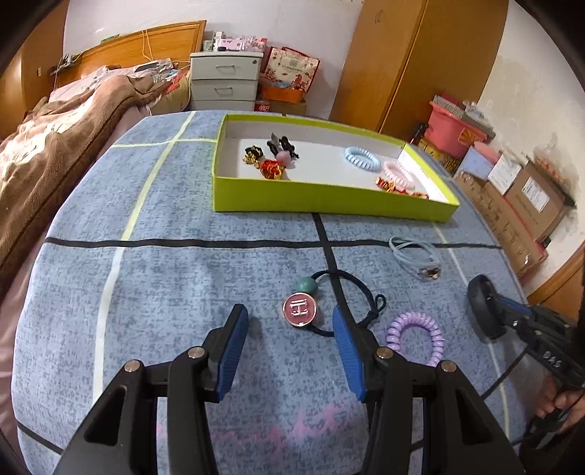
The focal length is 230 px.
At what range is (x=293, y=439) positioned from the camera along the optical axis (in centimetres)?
8.3

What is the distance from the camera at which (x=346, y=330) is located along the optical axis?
3.67 inches

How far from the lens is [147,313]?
0.365ft

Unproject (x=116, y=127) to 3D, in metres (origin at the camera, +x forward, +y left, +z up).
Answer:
(0.411, 0.478, 0.342)

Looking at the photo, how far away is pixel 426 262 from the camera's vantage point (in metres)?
0.18

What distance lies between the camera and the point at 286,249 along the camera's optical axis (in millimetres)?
161

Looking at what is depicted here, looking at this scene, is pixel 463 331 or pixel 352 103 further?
pixel 352 103

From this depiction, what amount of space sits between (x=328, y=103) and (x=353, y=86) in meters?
0.41

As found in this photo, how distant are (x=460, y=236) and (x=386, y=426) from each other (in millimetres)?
275

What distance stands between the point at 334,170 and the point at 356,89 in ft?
4.25

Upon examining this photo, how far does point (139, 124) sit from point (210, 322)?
33.8 centimetres

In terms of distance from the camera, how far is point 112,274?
118mm

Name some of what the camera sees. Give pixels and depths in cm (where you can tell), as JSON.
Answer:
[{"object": "pink round-charm hair tie", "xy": [299, 309]}, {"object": "green tray", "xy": [329, 204], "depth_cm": 18.4}, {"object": "purple coil tie", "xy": [416, 335]}, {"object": "blue bedspread", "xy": [164, 284], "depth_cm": 12.5}]

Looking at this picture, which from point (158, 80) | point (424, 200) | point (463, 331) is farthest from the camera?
point (158, 80)

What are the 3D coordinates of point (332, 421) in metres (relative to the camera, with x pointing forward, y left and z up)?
(0.092, -0.023, -0.089)

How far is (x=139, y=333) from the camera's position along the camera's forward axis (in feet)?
0.34

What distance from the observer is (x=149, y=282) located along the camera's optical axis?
0.404 ft

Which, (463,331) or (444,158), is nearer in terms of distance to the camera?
(463,331)
